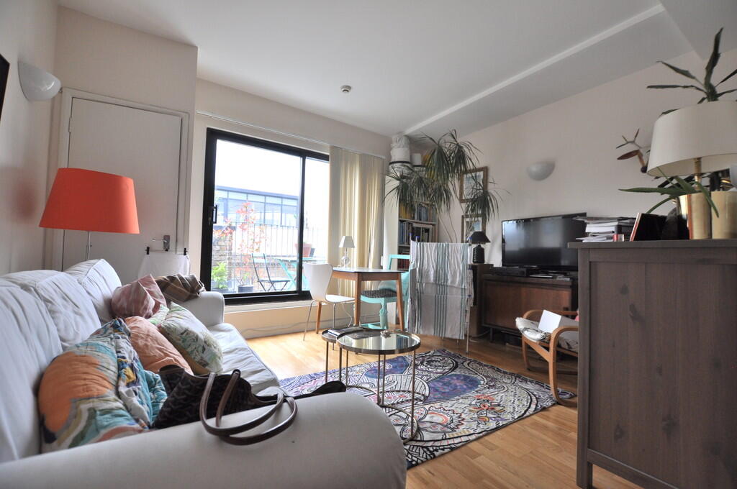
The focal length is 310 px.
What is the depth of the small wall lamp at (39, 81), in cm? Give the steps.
Edge pixels: (18, 81), (60, 81)
Real span ≈ 22.7 cm
Span in pixels = 60 - 18 = 42 px
Depth = focal length × real span / span in pixels = 310 × 22.7 / 42 = 167.5 cm
